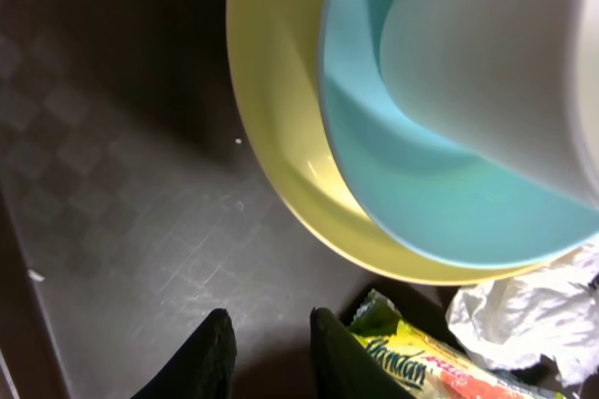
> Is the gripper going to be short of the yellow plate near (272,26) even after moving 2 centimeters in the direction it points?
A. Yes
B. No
A
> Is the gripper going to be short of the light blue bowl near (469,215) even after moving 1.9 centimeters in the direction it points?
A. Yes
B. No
A
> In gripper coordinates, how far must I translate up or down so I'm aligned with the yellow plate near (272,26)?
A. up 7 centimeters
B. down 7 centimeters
A
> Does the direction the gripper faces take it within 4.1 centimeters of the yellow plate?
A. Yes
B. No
B
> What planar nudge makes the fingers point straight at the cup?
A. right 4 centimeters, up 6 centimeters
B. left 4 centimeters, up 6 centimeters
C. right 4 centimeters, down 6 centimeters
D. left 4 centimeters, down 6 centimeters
A
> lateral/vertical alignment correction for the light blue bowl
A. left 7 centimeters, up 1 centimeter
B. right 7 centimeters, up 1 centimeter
B
